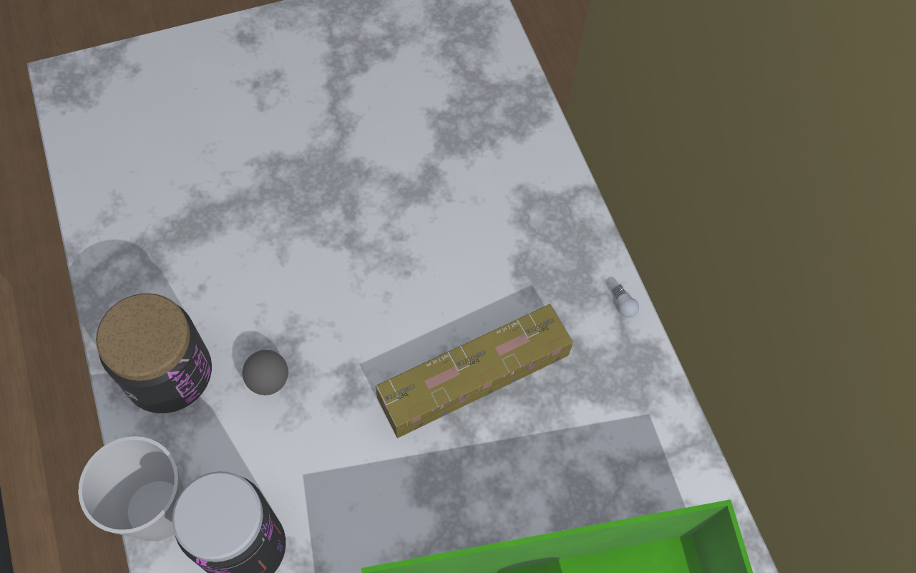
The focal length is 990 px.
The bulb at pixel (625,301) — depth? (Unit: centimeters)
97.8

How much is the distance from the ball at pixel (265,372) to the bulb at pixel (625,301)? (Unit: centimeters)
35.7

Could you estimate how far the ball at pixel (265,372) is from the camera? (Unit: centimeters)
91.2

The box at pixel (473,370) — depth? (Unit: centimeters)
92.3

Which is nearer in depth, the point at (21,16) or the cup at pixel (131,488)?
cup at pixel (131,488)

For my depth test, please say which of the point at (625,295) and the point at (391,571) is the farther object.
point at (625,295)

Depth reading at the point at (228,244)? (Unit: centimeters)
101.4

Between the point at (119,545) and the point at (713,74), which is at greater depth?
point at (119,545)

